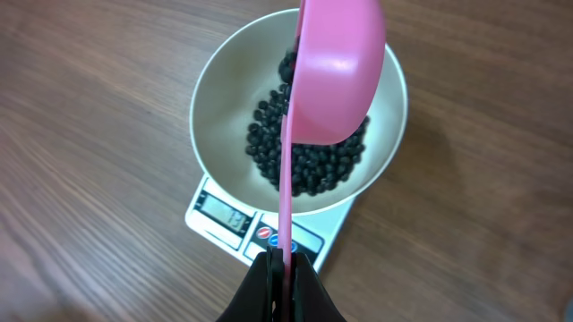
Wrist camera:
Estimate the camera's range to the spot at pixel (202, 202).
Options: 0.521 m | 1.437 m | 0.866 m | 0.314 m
0.314 m

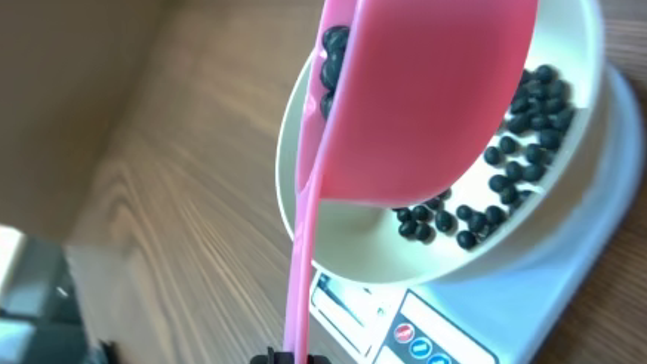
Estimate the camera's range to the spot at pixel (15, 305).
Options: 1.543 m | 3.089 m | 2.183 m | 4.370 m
2.183 m

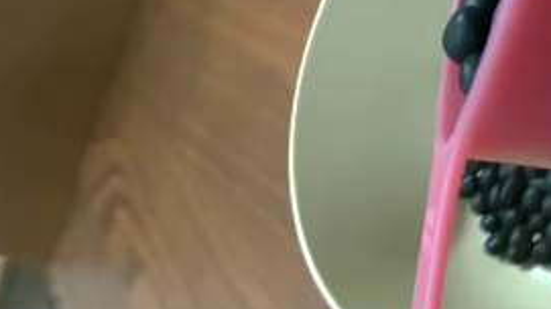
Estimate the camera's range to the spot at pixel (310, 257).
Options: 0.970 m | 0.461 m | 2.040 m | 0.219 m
0.219 m

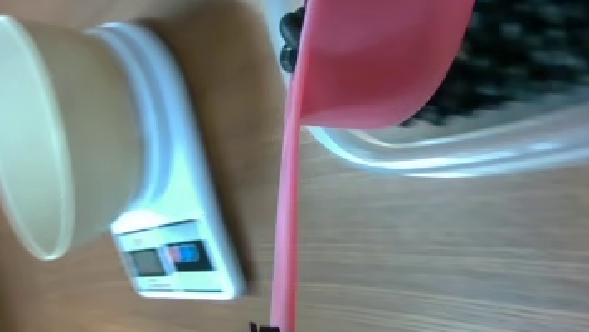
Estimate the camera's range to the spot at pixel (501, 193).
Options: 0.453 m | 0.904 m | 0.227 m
0.227 m

